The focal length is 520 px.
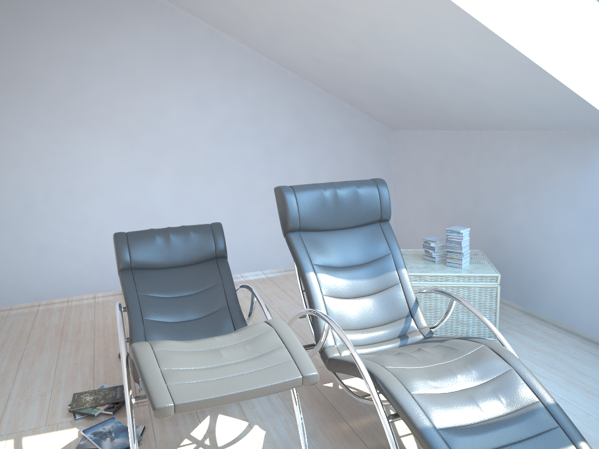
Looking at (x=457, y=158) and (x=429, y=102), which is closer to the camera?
(x=429, y=102)

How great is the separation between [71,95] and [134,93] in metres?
0.56

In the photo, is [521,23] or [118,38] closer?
[521,23]

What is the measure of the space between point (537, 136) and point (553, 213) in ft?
2.01

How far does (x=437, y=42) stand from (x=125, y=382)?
105 inches

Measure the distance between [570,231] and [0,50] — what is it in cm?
490

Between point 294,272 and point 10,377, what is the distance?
2.97 metres

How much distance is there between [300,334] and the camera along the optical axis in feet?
13.3

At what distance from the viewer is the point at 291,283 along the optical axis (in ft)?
17.6

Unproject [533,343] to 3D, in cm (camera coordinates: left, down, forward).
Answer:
(-169, 86, 376)

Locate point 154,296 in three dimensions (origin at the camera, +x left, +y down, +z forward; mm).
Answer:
(906, 452, 3248)

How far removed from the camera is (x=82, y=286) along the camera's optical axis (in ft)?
16.6

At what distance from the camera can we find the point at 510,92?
3.55m

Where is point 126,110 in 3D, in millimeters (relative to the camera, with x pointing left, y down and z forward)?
(1652, -1090, 4942)

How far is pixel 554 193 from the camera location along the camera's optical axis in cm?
394

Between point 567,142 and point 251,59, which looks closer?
point 567,142

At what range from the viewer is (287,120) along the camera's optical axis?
18.1 ft

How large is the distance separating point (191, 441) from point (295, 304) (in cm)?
210

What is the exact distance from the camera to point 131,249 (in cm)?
340

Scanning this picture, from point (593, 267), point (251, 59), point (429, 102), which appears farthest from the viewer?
point (251, 59)

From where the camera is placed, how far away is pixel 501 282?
4.58 meters

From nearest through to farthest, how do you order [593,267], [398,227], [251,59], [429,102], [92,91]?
[593,267] < [429,102] < [92,91] < [251,59] < [398,227]

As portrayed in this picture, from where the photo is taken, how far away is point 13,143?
4.66m
